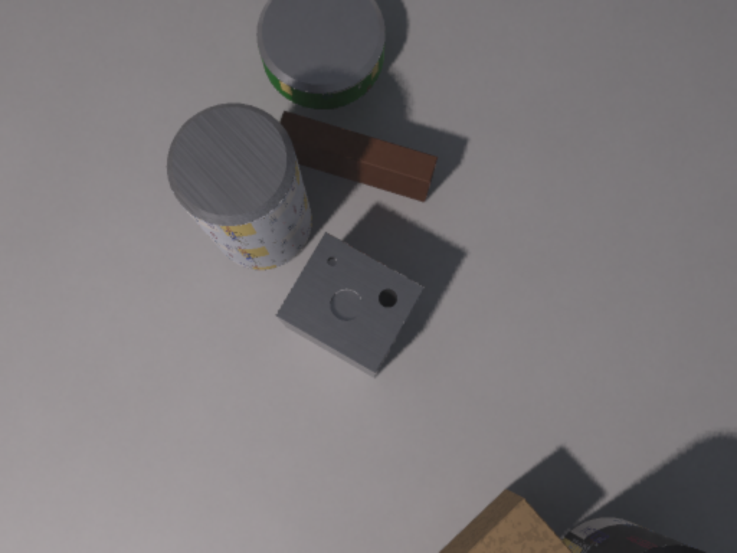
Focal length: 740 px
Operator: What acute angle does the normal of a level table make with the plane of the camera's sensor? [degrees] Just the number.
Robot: 79
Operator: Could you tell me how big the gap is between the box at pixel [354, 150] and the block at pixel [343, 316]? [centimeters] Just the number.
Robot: 5
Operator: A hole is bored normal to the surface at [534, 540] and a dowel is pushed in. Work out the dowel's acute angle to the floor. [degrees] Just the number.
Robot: 90
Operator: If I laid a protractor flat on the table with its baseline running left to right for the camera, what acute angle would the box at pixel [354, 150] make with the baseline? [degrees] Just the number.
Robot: 18
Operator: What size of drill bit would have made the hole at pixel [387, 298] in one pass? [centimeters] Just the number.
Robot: 1
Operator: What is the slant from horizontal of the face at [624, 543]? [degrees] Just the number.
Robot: 90
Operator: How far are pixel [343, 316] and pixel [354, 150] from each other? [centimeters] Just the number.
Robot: 11
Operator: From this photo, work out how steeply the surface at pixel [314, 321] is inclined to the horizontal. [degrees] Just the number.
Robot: 0
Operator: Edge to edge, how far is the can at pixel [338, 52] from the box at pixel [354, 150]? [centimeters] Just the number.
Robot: 2
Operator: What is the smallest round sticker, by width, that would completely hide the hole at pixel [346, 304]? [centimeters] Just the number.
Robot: 2
